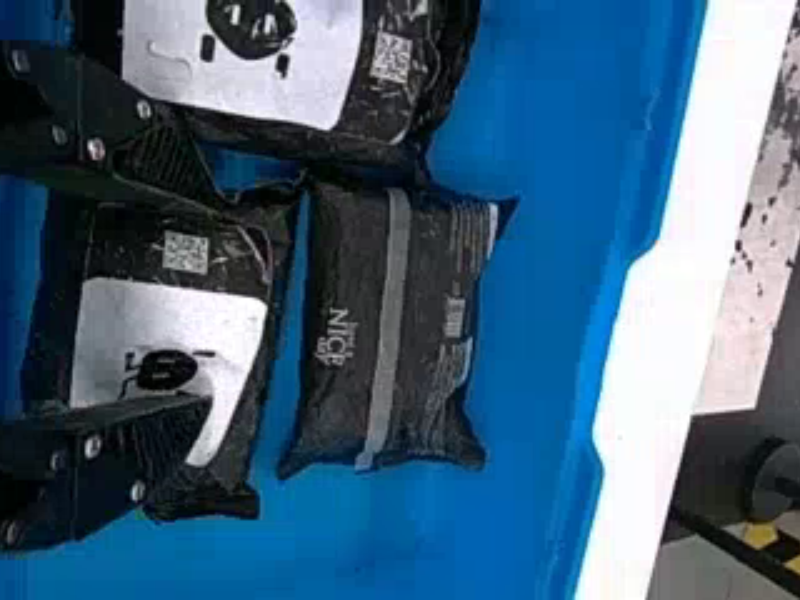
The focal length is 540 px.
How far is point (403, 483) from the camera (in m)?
0.268
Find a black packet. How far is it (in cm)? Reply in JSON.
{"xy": [401, 241], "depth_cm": 19.5}
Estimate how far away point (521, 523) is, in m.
0.228
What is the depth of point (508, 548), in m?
0.233
